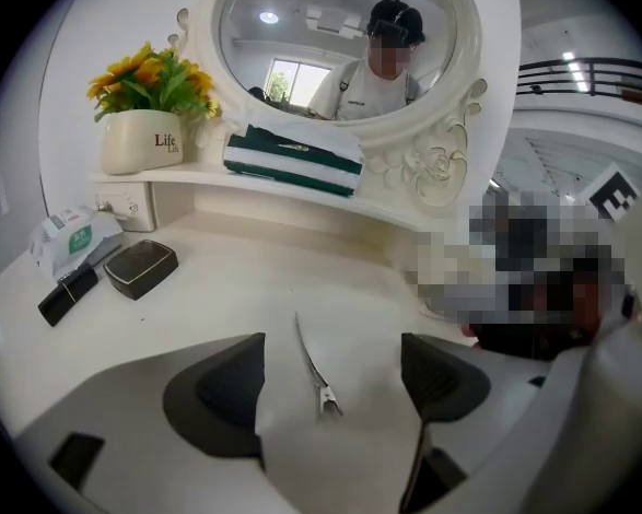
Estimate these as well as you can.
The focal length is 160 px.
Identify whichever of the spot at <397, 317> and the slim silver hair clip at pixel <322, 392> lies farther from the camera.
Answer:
the spot at <397, 317>
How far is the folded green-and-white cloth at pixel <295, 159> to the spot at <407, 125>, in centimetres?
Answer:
about 20.2 cm
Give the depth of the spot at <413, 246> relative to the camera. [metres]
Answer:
about 0.230 m
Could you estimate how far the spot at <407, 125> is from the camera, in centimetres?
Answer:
about 20.4 cm
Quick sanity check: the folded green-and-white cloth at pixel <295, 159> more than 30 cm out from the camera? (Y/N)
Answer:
N
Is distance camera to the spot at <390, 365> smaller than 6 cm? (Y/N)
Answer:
N
